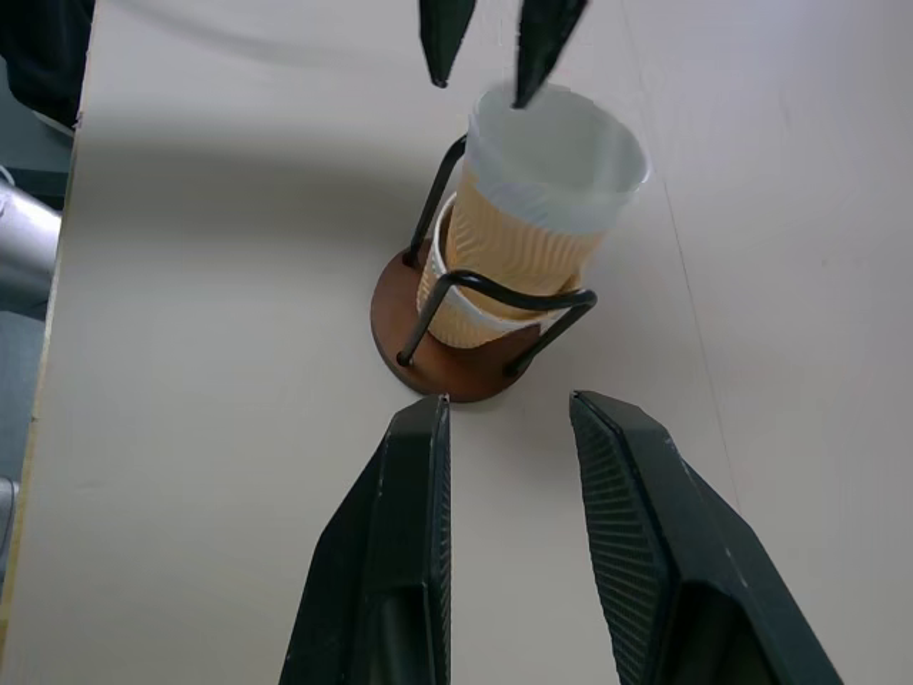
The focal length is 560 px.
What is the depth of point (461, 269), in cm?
23.8
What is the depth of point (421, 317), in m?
0.26
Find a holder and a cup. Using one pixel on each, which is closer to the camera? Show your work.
Holder: at (474, 374), depth ≈ 29.9 cm
Cup: at (588, 164), depth ≈ 21.6 cm
Compare the depths: 21.6 < 29.9
Answer: cup
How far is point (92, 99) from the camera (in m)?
0.33
